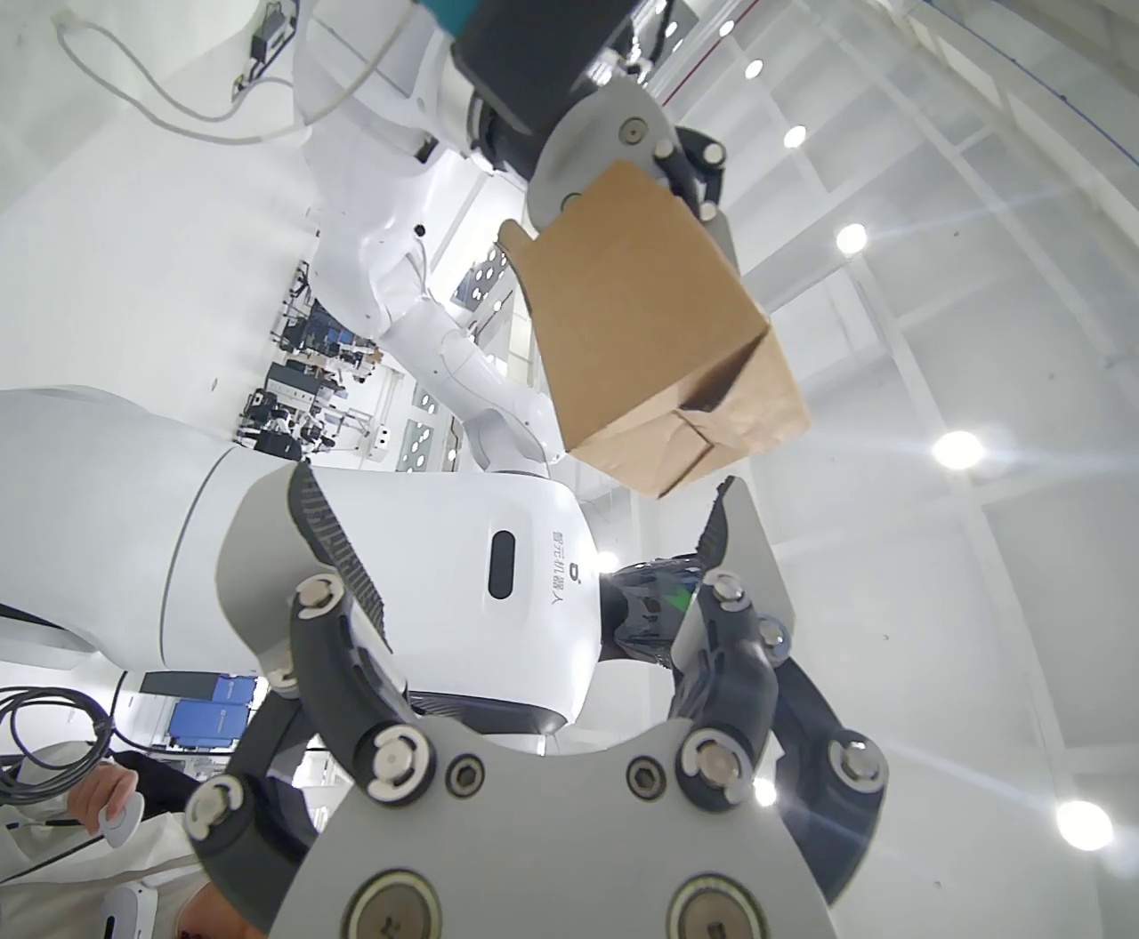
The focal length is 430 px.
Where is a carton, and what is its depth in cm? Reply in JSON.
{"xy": [640, 339], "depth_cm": 15.1}
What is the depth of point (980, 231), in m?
3.321
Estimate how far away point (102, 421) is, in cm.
32.5
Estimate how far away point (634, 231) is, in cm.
16.3
